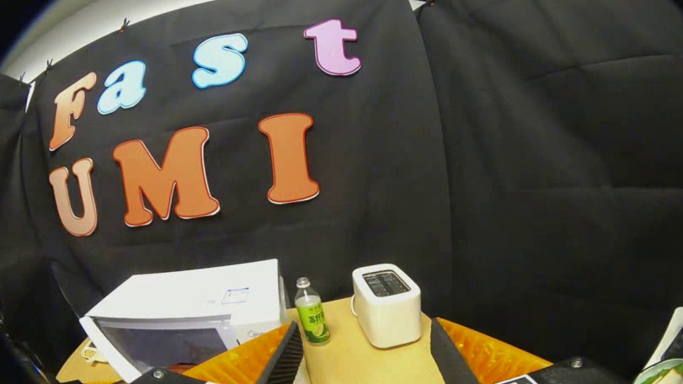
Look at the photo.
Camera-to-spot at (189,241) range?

30.5 inches

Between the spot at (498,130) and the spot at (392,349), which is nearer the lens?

The spot at (392,349)

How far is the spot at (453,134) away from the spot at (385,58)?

16.9 inches

